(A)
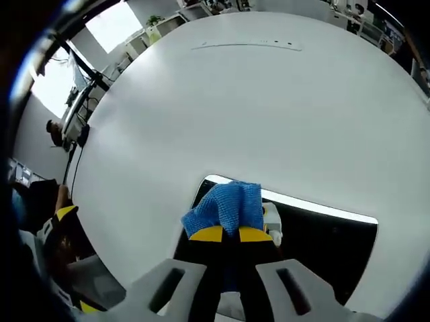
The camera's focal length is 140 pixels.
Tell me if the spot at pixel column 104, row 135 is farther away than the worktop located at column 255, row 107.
Yes.
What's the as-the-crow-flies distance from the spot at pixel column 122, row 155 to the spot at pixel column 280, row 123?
0.272 meters or so.
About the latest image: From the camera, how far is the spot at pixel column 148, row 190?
Its depth is about 0.177 meters.
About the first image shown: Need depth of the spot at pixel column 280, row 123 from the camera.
Estimated at 0.164 meters.
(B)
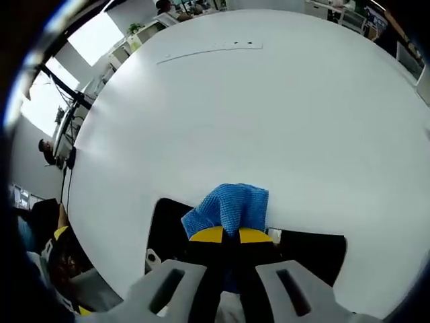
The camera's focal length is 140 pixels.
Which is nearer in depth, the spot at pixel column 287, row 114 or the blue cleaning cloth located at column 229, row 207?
The closer one is the blue cleaning cloth located at column 229, row 207.
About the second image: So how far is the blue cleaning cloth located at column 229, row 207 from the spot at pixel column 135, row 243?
About 0.166 meters, straight-line.
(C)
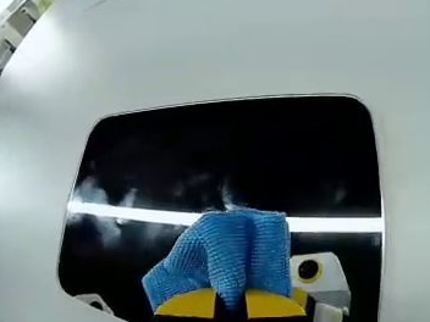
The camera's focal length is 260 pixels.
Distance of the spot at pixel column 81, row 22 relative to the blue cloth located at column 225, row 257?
They're about 0.522 meters apart.
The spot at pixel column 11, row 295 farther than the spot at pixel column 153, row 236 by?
By about 0.034 meters.
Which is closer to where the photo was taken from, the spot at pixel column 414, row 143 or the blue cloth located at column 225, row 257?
The blue cloth located at column 225, row 257 is nearer the lens.
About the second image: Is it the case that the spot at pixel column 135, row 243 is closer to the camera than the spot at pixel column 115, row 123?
Yes.
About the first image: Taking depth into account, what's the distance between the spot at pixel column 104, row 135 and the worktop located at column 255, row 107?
approx 0.369 meters
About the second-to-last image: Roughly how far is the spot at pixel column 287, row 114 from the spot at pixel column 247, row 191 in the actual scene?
Approximately 0.116 meters.
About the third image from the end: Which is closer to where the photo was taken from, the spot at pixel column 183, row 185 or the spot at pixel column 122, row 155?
The spot at pixel column 183, row 185 is closer.
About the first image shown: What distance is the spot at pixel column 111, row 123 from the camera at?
Looks like 0.279 meters.
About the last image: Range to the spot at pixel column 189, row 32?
The spot at pixel column 189, row 32 sits about 0.247 meters away.
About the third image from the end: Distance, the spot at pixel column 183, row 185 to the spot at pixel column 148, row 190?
The distance is about 0.059 meters.
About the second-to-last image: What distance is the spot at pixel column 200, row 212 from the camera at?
0.115 meters.
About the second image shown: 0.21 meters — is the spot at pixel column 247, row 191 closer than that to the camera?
Yes.
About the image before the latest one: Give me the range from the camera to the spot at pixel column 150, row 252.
The camera is 0.141 meters from the spot at pixel column 150, row 252.
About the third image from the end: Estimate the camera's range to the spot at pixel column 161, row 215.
Roughly 0.160 meters from the viewpoint.
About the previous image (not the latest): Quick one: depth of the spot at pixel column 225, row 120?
Close to 0.178 meters.
